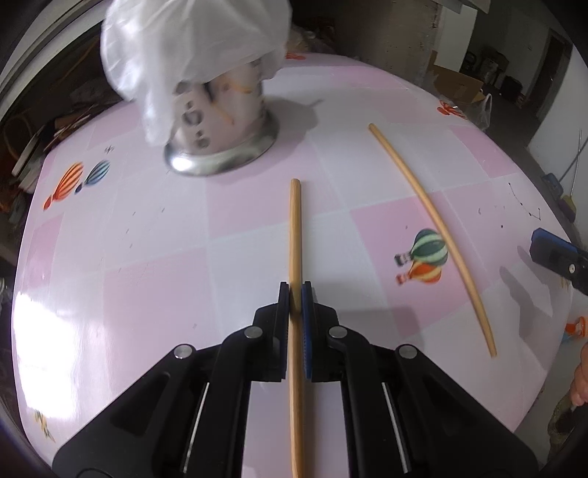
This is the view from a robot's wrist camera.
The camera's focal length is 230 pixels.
How far back from the lens is point column 386, row 371?
A: 6.4 cm B: 3.9 cm
A
Depth reading at point column 292, row 397?
A: 10.0 cm B: 17.1 cm
A
I'm wondering how far point column 286, row 205 is from point column 292, row 397.
A: 6.9 cm B: 12.6 cm
B
What's the depth to point column 268, row 142?
A: 35.2 cm B: 18.9 cm
B
distance point column 109, row 232 and point column 386, row 371
A: 14.4 cm B: 51.1 cm C: 33.5 cm D: 22.0 cm
D
